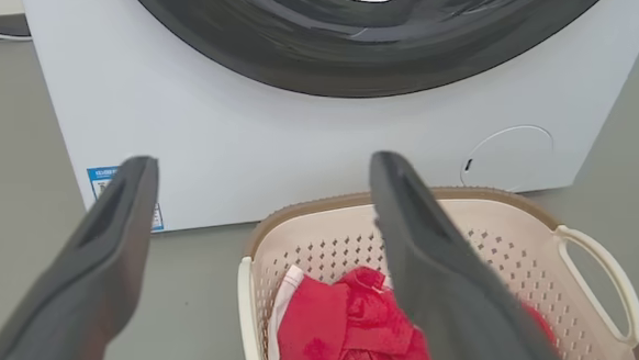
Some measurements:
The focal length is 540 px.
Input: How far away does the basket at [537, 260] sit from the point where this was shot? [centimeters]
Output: 52.3 centimeters
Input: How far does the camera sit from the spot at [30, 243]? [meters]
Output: 0.577 meters
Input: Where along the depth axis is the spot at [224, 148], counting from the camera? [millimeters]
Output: 545 millimeters
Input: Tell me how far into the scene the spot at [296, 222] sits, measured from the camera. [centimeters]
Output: 50.6 centimeters
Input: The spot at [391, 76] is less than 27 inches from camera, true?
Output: yes
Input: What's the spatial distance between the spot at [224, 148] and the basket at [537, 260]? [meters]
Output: 0.317 meters
